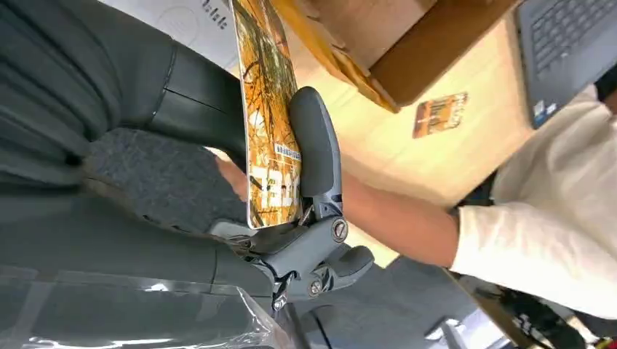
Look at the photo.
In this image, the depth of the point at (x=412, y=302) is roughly 2477 millimetres.
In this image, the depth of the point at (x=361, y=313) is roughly 2239 millimetres.
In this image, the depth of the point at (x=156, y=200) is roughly 1123 millimetres.
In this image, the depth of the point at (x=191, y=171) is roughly 1127 millimetres.
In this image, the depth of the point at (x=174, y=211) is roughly 1185 millimetres.
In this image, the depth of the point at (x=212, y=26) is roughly 244 millimetres.
